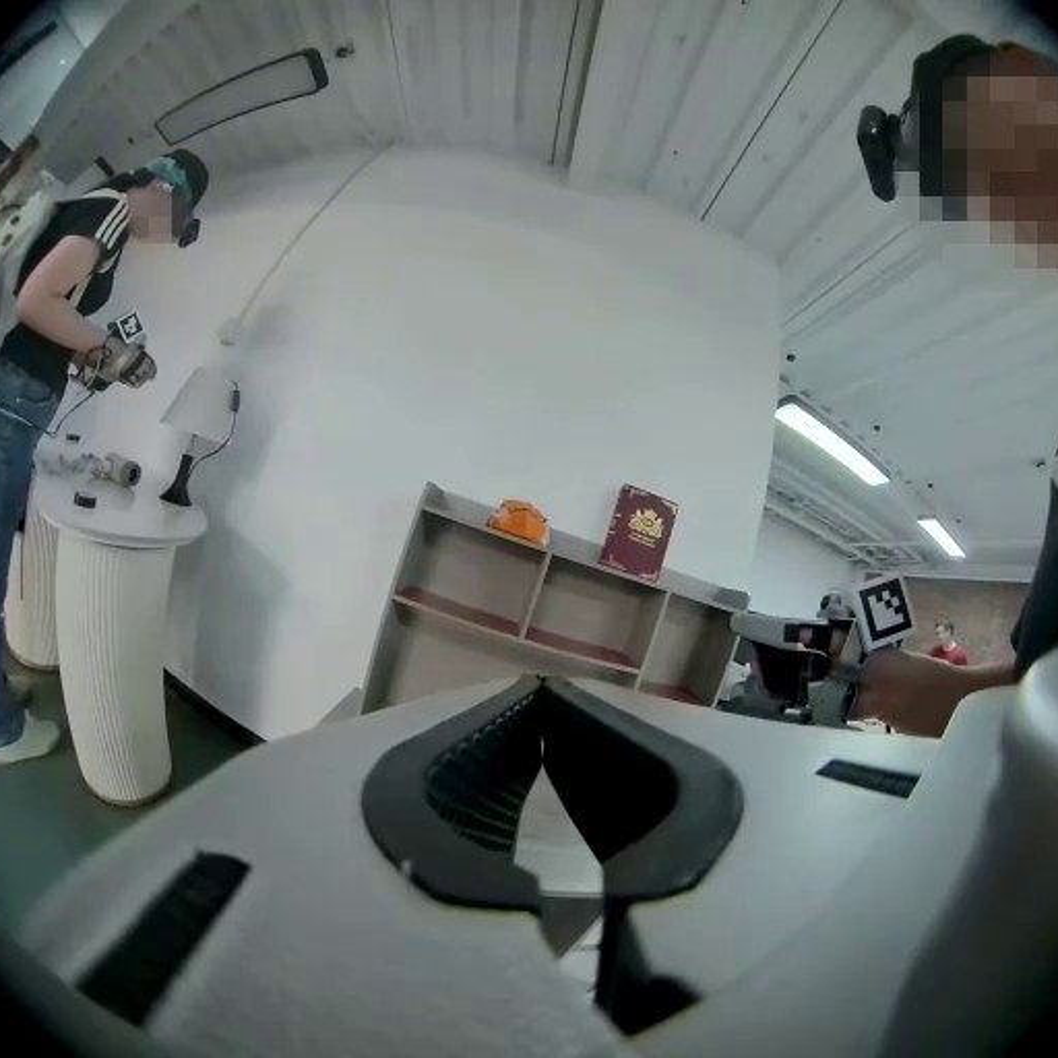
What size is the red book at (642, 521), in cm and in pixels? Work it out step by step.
True span ≈ 22.7 cm
Opposite edges: (628, 573), (651, 492)
Apparent span = √((651 − 628)² + (573 − 492)²) = 84 px
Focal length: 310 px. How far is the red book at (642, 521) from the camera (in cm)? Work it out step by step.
Distance = focal length × true span ÷ apparent span = 310 × 22.7 ÷ 84 = 83.8 cm
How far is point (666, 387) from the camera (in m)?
0.894
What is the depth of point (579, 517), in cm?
84.5
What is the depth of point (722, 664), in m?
0.746
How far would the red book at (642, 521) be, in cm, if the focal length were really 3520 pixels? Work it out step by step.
Distance = focal length × true span ÷ apparent span = 3520 × 22.7 ÷ 84 = 951.2 cm
